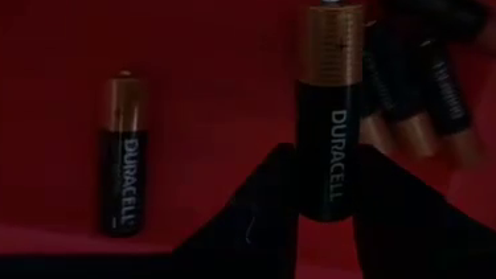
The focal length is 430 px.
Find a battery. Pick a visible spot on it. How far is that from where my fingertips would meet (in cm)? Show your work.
Where the fingertips would meet: pixel (322, 159), depth ≈ 10.9 cm
Battery: pixel (332, 127), depth ≈ 9.3 cm
Forward = object depth - fingertip depth = 9.3 - 10.9 = -1.6 cm
Right of the fingertips ≈ 0.1 cm
Down from the fingertips ≈ -1.0 cm
Total distance = sqrt(forward^2 + right^2 + down^2) = sqrt((-1.6)^2 + 0.1^2 + (-1.0)^2) = 1.9 cm
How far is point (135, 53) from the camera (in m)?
0.13
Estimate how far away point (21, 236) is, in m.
0.14
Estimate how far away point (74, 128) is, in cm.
13.2
